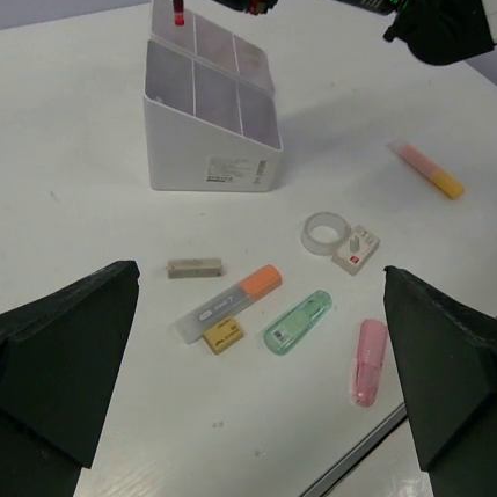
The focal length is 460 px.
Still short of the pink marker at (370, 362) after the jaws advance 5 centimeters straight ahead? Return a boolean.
True

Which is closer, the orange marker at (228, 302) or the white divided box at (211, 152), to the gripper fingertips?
The orange marker

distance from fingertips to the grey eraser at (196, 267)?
Approximately 31.3 centimeters

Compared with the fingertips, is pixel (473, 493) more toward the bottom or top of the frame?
Bottom

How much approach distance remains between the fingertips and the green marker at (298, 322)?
Approximately 12.7 centimeters

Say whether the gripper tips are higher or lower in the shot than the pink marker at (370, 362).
Higher

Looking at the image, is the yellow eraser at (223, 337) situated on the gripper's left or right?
Left

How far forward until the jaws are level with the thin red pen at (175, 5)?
Approximately 31.7 centimeters

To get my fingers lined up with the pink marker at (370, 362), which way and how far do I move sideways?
Right 9.5 centimeters

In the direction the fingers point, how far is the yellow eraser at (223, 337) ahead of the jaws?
Approximately 10.3 centimeters

